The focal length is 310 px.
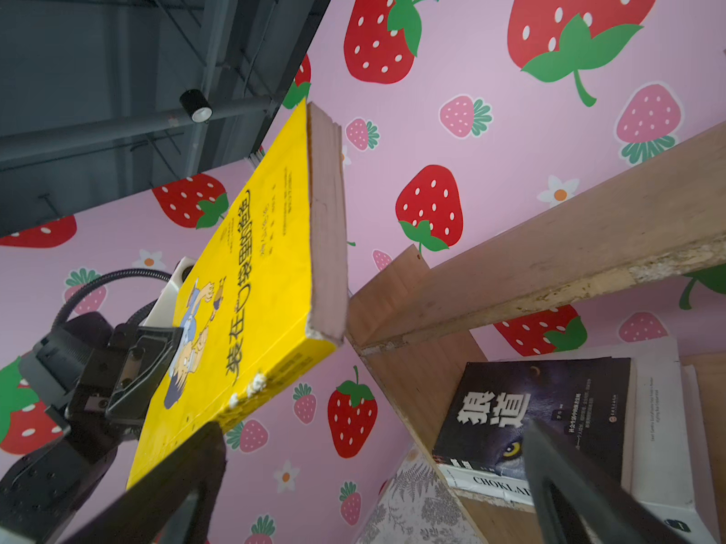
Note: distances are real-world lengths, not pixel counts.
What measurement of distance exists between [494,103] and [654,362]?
409 mm

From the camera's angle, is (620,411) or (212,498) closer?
(212,498)

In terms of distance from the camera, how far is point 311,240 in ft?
0.345

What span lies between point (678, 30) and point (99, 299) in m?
1.028

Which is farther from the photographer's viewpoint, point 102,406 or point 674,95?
point 674,95

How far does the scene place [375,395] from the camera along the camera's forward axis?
0.949m

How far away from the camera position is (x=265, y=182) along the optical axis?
17.1 centimetres

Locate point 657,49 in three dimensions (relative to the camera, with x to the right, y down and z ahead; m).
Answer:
(0.362, -0.256, 0.356)

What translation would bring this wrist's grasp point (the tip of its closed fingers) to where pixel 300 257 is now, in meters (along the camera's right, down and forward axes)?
(-0.024, -0.053, 0.010)

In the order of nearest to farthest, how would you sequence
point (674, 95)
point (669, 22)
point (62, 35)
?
point (669, 22) → point (674, 95) → point (62, 35)

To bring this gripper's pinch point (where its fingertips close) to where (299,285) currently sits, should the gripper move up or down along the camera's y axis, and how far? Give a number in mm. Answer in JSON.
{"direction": "up", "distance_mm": 45}

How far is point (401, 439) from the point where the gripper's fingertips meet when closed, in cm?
96.6

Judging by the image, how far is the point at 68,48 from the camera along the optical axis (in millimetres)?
2310

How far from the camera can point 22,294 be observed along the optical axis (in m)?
0.608

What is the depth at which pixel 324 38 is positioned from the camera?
0.653m

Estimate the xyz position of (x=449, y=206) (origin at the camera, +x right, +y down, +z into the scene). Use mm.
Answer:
(184, -131, 637)

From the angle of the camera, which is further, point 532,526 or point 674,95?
point 532,526

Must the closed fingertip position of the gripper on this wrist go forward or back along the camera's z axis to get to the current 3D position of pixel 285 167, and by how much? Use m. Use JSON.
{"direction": "forward", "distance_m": 0.057}

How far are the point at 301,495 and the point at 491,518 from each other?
1.647 feet

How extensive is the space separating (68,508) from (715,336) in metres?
0.818

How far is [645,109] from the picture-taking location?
1.265 feet

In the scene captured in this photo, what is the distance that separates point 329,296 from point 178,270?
26.4 centimetres

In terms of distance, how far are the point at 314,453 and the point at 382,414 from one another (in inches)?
9.21

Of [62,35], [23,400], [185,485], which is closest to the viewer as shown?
[185,485]

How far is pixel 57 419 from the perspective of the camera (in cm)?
30.5

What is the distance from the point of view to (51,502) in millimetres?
276

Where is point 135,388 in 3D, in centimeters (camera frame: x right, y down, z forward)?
(-16.4, 7.9, 22.9)
